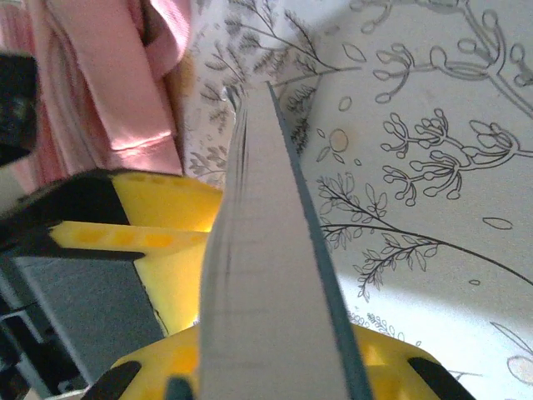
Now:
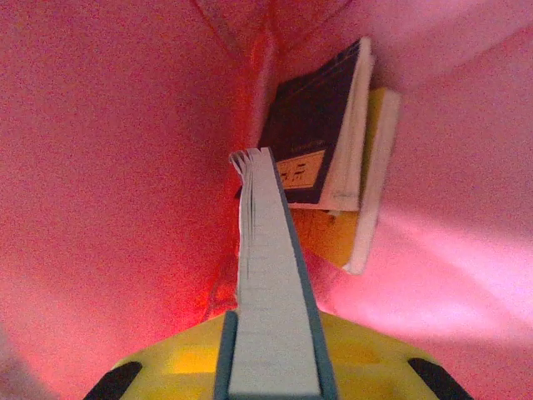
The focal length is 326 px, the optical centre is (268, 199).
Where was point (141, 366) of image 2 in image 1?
on the gripper
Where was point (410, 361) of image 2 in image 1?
on the gripper
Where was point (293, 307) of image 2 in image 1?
moved
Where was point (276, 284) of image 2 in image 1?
moved
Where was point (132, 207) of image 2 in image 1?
out of view
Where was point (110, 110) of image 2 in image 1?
out of view
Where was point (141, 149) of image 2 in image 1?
out of view
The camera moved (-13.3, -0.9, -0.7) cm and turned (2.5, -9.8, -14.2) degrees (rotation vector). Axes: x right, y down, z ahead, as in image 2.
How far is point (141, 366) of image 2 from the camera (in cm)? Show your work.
In image 1: it moves with the camera, so can't triangulate
Depth ≈ 6.1 cm
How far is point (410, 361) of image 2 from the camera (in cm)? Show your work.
In image 1: it moves with the camera, so can't triangulate
Depth ≈ 6.1 cm
